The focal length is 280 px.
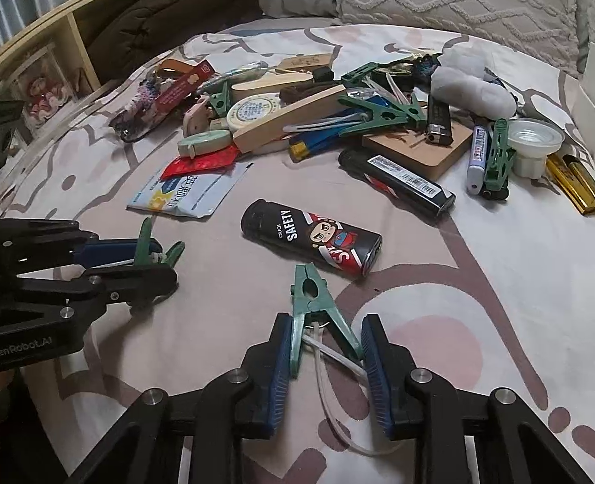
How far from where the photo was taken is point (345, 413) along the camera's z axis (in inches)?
3.72

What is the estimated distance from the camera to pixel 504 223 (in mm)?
136

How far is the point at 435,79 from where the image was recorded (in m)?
0.18

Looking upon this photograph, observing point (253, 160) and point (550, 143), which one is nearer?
point (550, 143)

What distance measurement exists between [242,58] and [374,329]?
48.7 cm

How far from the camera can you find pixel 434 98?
7.60 inches

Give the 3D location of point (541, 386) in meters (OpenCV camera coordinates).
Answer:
(0.104, 0.063, 0.078)

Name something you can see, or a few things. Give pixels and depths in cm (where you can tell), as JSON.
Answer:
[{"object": "white cord", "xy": [324, 392]}, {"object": "black lighter marked SAFETY", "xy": [310, 238], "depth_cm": 14.1}]

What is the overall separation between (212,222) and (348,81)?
0.18 m

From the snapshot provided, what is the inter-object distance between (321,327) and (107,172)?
0.926 feet

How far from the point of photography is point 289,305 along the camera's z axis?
5.14 inches

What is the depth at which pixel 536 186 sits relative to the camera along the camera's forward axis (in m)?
0.15

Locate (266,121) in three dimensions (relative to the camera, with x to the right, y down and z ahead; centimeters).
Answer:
(-2.6, -9.2, 20.5)

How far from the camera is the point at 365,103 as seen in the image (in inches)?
7.06

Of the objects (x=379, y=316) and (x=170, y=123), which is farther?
(x=170, y=123)

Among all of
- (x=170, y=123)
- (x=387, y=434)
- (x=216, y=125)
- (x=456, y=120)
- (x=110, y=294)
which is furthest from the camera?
(x=170, y=123)

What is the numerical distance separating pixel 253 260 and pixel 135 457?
0.12m

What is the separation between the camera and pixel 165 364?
4.72 inches
